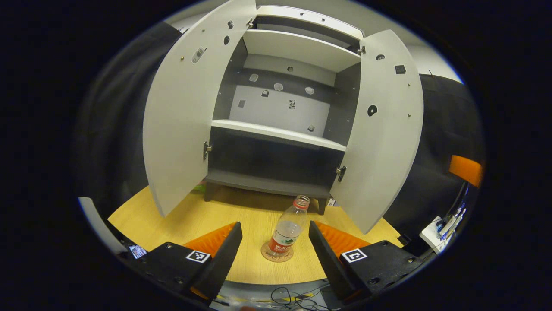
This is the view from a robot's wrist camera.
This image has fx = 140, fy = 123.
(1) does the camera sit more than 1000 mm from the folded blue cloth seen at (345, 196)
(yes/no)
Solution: I can't tell, because I don't see any folded blue cloth.
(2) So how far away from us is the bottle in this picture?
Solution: 231 mm
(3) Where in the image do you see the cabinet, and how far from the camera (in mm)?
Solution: (280, 112), 642 mm
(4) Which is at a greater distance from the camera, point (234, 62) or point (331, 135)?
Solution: point (331, 135)
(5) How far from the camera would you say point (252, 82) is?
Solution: 585 mm
